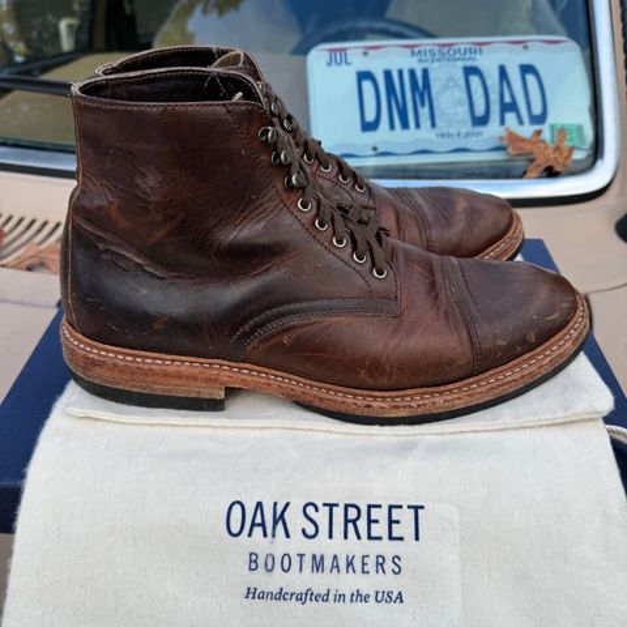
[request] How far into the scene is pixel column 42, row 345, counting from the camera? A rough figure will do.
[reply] 888mm
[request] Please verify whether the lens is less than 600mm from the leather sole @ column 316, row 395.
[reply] no
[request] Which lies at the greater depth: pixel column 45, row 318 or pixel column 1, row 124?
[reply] pixel column 1, row 124
